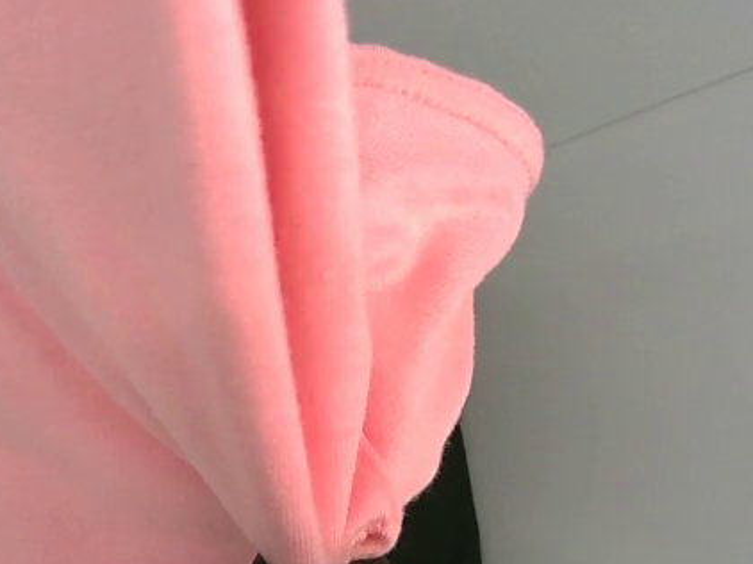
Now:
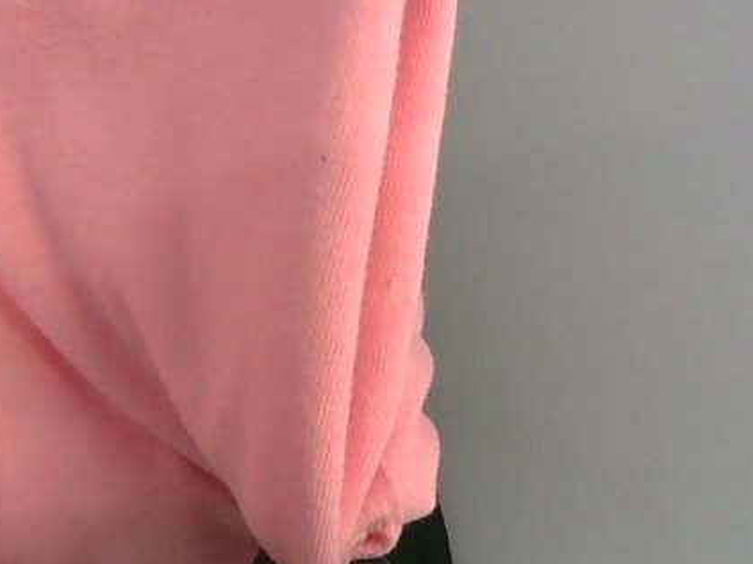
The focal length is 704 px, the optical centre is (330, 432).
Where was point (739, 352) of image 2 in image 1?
[685, 419]
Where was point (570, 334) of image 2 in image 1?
[575, 399]
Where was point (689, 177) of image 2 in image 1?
[657, 297]
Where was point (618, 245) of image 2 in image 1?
[610, 339]
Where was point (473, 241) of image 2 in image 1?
[516, 329]
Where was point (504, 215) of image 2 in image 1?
[537, 312]
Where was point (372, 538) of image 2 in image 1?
on the gripper
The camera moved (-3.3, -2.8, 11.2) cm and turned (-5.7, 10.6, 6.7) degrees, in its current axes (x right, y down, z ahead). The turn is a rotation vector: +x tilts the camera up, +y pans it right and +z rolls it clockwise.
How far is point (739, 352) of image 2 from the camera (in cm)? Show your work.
In image 1: (685, 419)
Lens distortion: small
Without the rotation = (685, 419) rotated by (5.7, -10.6, -6.7) degrees = (529, 320)
Shift in x = 529 - 739 = -210 px
Pixels from centre = 529 - 330 = 199 px
Depth = (focal length * move right - pixels from centre * move ahead) / shift = (704 * (-3.3) - 199 * 11.2) / (-210) = (-2323.2 - 2228.8) / (-210) = -4552 / (-210) = 21.7 cm
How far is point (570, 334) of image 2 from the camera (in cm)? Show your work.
In image 1: (575, 399)
Lens distortion: small
Without the rotation = (575, 399) rotated by (5.7, -10.6, -6.7) degrees = (429, 311)
Shift in x = 429 - 570 = -141 px
Pixels from centre = 429 - 330 = 99 px
Depth = (focal length * move right - pixels from centre * move ahead) / shift = (704 * (-3.3) - 99 * 11.2) / (-141) = (-2323.2 - 1108.8) / (-141) = -3432 / (-141) = 24.3 cm
